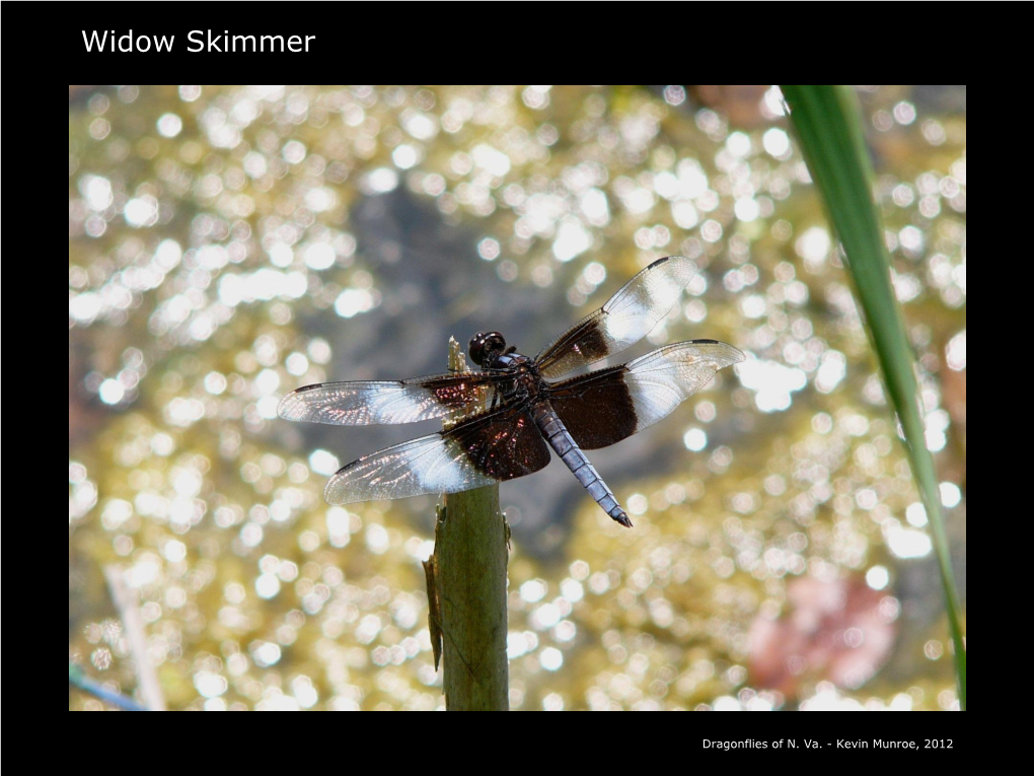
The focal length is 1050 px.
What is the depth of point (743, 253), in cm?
25.1
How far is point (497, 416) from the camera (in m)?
0.172
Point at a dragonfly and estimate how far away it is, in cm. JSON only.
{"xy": [525, 401], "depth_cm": 17.7}
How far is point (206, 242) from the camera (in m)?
0.249
